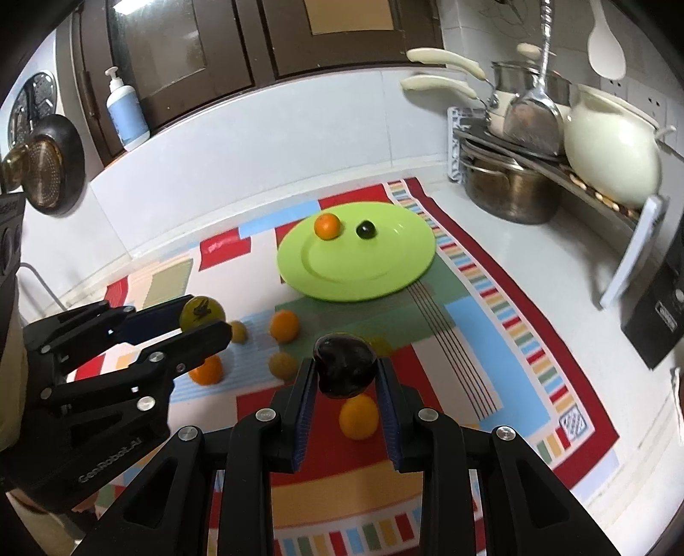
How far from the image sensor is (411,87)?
33.8 cm

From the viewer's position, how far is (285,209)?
1.514 feet

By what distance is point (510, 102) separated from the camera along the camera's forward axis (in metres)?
0.254

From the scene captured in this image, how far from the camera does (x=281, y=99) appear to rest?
0.337m

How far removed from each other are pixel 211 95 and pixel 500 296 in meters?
0.574

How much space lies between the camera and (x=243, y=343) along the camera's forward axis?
0.291m

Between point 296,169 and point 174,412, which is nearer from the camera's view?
point 174,412

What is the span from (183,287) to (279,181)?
0.836ft

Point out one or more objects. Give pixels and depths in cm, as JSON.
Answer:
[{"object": "glossy dark purple fruit", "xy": [344, 370], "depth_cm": 10.3}]

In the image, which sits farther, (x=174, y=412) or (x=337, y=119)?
(x=337, y=119)

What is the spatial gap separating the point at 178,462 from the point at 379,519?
0.581ft

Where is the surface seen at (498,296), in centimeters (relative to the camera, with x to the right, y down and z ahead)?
(18.3, 0.2, 27.9)

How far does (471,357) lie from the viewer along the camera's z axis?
234 millimetres

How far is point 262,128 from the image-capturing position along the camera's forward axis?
36.4 centimetres

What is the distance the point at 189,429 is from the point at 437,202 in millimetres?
486

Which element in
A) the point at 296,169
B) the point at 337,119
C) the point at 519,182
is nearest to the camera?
the point at 519,182

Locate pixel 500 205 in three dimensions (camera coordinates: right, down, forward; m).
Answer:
(0.258, -0.148, 0.368)

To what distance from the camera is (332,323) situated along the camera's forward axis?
29.2 cm
